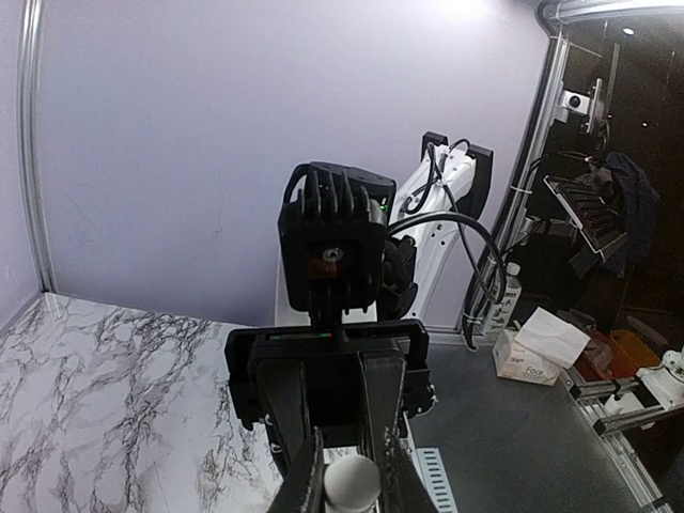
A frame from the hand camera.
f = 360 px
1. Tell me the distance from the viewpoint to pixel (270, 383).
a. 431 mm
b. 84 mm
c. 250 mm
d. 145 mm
d
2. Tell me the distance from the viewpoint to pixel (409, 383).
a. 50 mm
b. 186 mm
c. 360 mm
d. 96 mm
b
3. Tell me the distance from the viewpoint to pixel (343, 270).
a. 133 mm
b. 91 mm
a
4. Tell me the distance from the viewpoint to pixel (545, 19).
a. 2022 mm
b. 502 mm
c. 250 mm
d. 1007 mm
b
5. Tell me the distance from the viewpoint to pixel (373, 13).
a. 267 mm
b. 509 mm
b
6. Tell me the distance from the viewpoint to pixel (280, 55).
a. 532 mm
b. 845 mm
a
